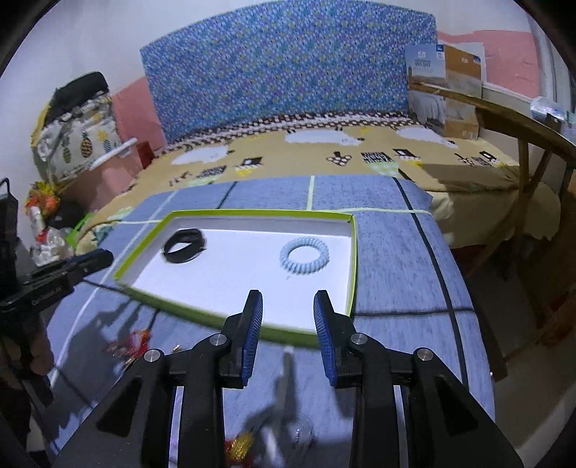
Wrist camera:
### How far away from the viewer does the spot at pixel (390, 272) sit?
22 centimeters

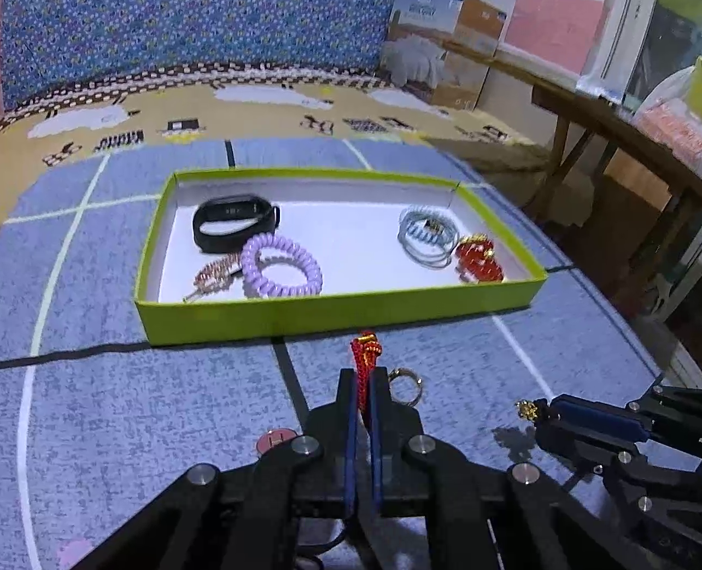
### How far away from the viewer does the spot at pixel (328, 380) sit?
17 centimeters

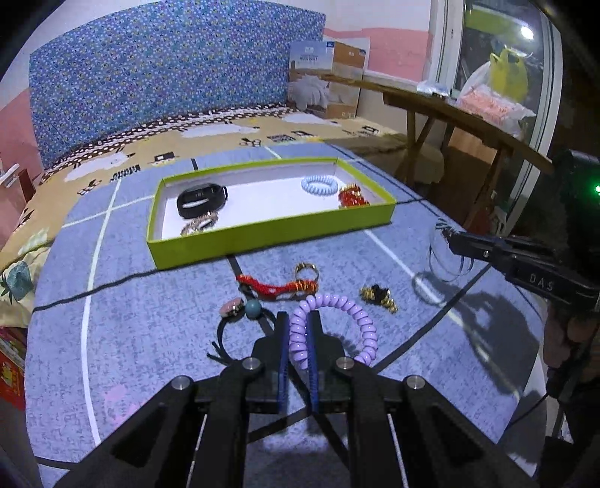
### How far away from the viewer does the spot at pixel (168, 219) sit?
25 centimeters

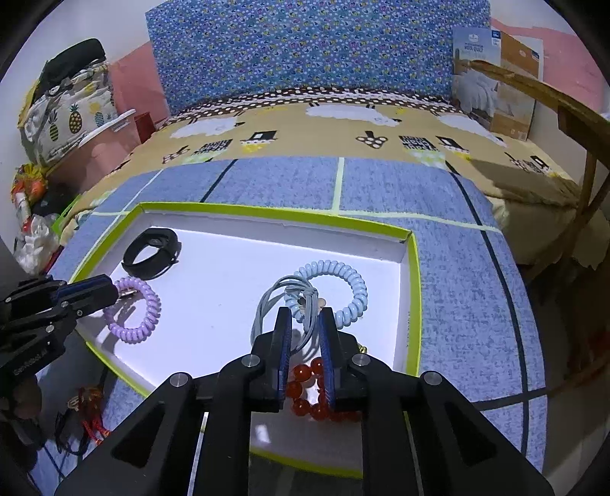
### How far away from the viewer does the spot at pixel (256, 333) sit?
14 centimeters

